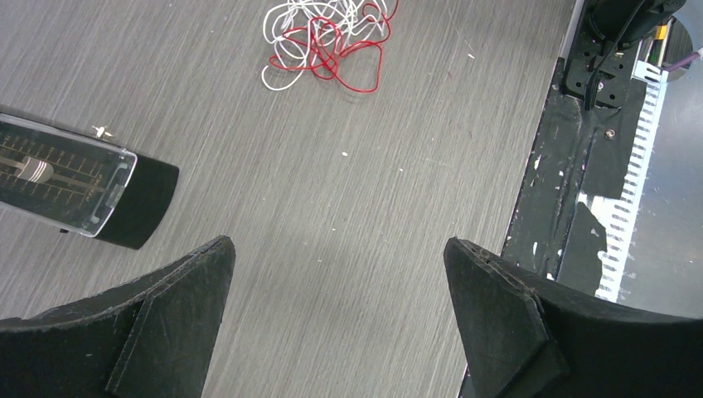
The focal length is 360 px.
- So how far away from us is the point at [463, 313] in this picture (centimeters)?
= 12.6
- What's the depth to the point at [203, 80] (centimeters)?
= 38.8
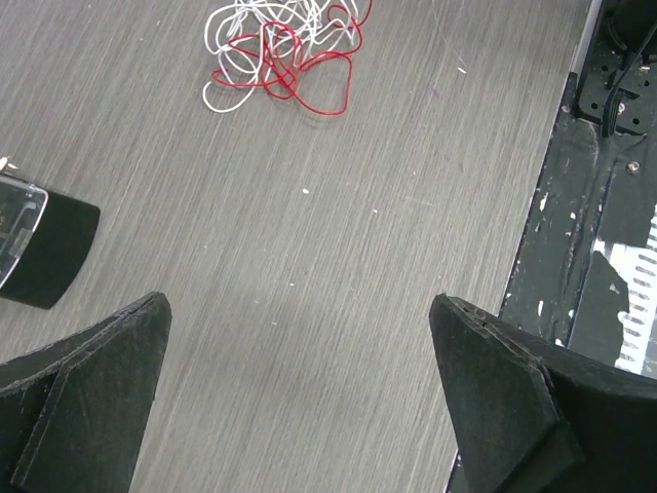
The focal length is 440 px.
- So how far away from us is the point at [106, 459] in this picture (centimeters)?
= 9.8
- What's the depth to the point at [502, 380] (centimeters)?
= 9.7
